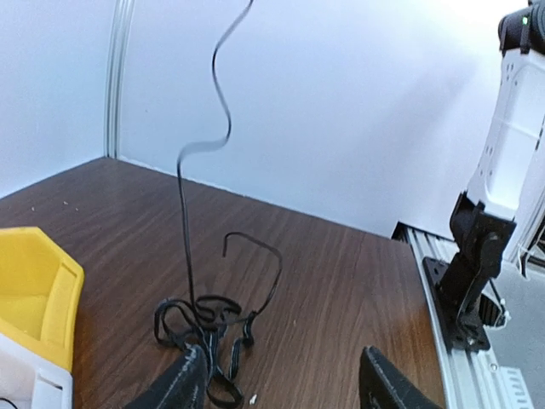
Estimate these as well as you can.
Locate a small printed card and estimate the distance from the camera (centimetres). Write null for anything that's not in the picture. null
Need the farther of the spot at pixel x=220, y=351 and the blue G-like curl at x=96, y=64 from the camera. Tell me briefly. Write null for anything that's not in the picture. null
